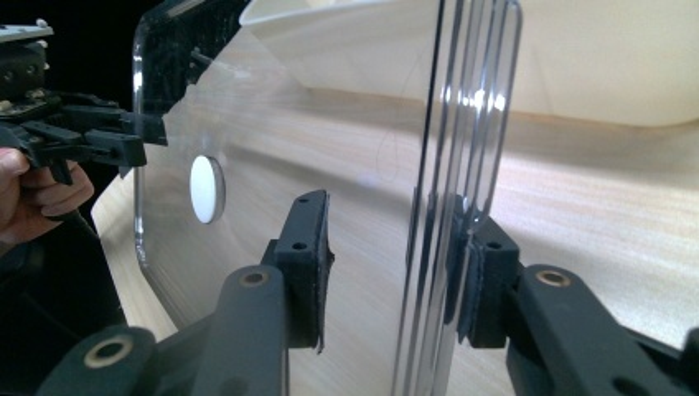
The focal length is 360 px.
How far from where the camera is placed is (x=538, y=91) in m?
0.16

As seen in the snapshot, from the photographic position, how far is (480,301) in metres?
0.07

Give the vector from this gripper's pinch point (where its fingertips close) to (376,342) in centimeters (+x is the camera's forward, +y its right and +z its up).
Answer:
(4.7, 0.4, -5.8)

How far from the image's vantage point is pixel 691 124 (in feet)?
0.45

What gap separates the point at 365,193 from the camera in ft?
0.69

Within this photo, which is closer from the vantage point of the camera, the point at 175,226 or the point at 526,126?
the point at 526,126

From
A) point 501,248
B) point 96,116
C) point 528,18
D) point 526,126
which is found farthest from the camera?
point 96,116

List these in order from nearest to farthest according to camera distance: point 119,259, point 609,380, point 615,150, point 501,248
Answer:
point 609,380, point 501,248, point 615,150, point 119,259

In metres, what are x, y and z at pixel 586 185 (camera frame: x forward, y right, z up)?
(0.147, 0.098, 0.005)

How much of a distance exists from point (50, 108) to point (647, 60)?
379 mm

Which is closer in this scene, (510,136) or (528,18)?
(528,18)

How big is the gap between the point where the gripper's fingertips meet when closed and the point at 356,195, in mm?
102

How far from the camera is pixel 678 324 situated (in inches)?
4.29

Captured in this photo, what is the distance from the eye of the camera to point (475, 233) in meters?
0.08

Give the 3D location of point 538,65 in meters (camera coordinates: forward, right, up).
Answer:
(0.146, 0.077, 0.054)

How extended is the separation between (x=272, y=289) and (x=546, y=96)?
0.15 metres

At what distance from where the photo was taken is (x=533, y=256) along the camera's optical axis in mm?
143

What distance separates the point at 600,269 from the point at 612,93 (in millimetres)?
69

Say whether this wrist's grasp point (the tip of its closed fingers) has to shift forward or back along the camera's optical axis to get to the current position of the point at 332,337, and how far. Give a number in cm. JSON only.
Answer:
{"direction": "forward", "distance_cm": 6.1}

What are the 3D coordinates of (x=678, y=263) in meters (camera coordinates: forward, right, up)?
(0.117, 0.108, -0.022)

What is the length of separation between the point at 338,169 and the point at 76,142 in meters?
0.19

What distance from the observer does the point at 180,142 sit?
0.991ft

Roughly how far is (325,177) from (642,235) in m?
0.16

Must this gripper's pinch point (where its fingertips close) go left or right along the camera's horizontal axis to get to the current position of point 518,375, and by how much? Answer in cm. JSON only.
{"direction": "right", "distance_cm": 2.1}

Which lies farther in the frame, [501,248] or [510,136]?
[510,136]

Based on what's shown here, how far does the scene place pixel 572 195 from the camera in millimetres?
148

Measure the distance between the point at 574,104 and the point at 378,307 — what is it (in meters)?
0.12
